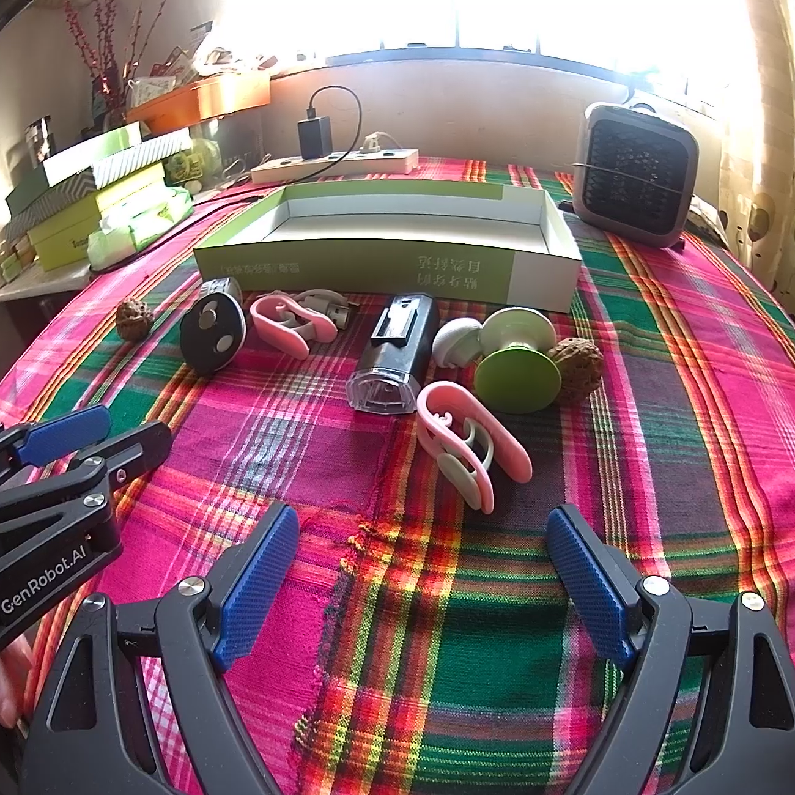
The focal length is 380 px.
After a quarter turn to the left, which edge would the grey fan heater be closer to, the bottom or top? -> Top.
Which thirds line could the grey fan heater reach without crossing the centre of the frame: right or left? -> Right.
